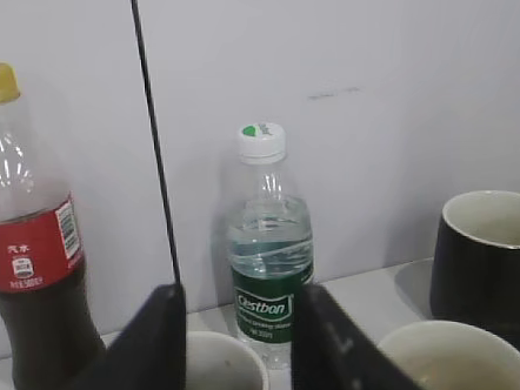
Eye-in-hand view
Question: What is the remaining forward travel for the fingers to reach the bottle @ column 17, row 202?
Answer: ~20.1 cm

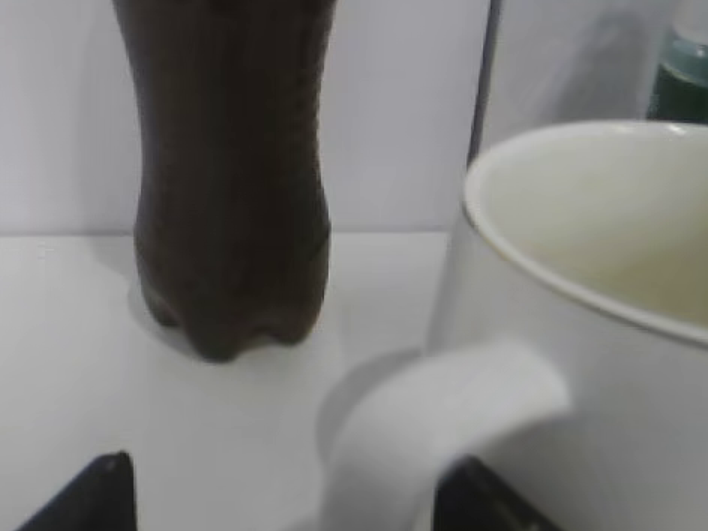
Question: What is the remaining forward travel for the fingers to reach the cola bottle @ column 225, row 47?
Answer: ~8.9 cm

